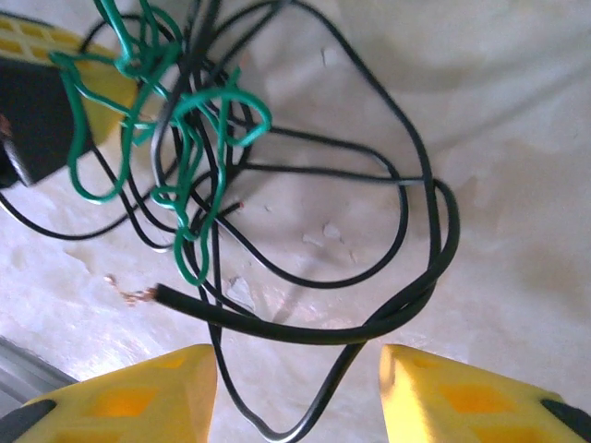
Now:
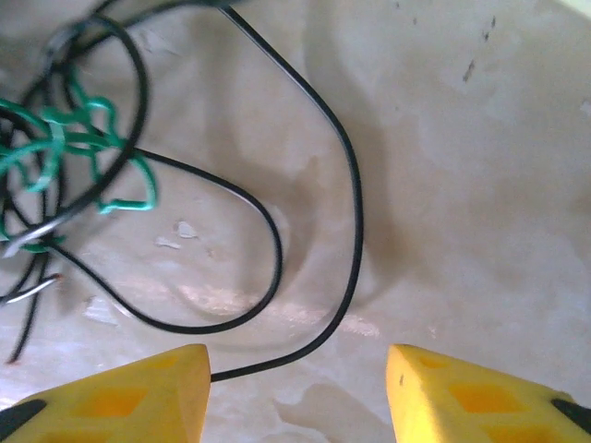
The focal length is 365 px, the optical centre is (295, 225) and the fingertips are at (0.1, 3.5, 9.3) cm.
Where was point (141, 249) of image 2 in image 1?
[287, 244]
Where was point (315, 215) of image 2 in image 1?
[462, 234]
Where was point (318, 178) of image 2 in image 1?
[475, 199]
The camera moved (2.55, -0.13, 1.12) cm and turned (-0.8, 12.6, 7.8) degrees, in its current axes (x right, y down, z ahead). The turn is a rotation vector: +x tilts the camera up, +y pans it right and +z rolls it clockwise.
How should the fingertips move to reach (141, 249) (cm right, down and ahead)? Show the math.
Match in image 1: (287, 244)
Lens distortion: small
With the camera's turn undone = (287, 244) rotated by (0.8, -12.6, -7.8) degrees = (208, 246)
Shift in x = 208 - 141 = 67 px
Pixels from centre = 208 - 295 = -87 px
Depth = (focal length * move right - pixels from centre * move ahead) / shift = (365 * 2.55 - (-87) * 1.12) / 67 = (930.75 - (-97.44)) / 67 = 1028.19 / 67 = 15.3 cm
Right of the camera = (x - centre x) * depth / focal length = (141 - 295) * 15.3 / 365 = -6.5 cm
Down from the camera = (y - centre y) * depth / focal length = (249 - 225) * 15.3 / 365 = 1.0 cm
From the fingertips = (right, down, depth) - fingertips = (-6.5, 1.0, 15.3) - (0.1, 3.5, 9.3) = (-6.6, -2.5, 6.0) cm
Would closing now pinch that exact spot? no
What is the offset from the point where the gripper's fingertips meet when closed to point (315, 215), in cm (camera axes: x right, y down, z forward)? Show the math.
Match in image 1: (462, 234)
Lens distortion: small
With the camera's turn undone = (462, 234) rotated by (0.8, -12.6, -7.8) degrees = (372, 213)
Shift in x = 372 - 315 = 57 px
Pixels from centre = 372 - 295 = 77 px
Depth = (focal length * move right - pixels from centre * move ahead) / shift = (365 * 2.55 - 77 * 1.12) / 57 = (930.75 - 86.24) / 57 = 844.51 / 57 = 14.8 cm
Right of the camera = (x - centre x) * depth / focal length = (315 - 295) * 14.8 / 365 = 0.8 cm
Down from the camera = (y - centre y) * depth / focal length = (215 - 225) * 14.8 / 365 = -0.4 cm
From the fingertips = (right, down, depth) - fingertips = (0.8, -0.4, 14.8) - (0.1, 3.5, 9.3) = (0.7, -3.9, 5.5) cm
Would closing now pinch that exact spot? no
